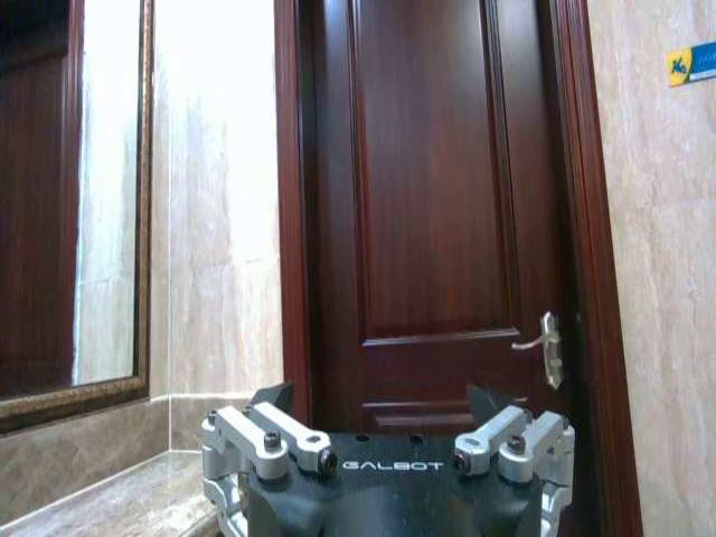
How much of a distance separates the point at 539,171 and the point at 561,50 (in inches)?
9.14

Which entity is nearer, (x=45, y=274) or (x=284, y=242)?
(x=284, y=242)

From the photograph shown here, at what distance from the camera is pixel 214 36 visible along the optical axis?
120.5 cm

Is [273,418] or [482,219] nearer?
[273,418]

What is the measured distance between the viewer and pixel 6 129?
4.967ft

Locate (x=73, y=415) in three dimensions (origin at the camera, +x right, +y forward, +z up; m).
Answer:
(-0.658, 0.811, -0.245)

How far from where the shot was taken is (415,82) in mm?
1119

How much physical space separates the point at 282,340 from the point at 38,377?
3.371 ft

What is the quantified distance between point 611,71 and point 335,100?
0.764m

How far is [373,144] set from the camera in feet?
3.716

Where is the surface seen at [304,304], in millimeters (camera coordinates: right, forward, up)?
(-165, 1016, -70)

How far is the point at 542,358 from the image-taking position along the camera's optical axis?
95.7cm

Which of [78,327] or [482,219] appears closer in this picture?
[482,219]

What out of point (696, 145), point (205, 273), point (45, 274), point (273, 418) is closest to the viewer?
point (273, 418)

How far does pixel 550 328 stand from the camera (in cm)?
94.7

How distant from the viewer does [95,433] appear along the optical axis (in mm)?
857

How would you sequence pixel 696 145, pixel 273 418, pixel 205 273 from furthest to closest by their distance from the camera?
pixel 205 273
pixel 696 145
pixel 273 418

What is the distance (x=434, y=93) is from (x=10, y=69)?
179.9 cm

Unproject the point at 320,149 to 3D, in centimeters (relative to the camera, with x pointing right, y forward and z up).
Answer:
(-14.0, 116.8, 29.5)

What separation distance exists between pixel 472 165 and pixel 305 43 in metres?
0.597

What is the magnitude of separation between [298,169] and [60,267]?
91.8 cm

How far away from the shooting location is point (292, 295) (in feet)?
3.340

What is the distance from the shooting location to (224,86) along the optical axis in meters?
1.174
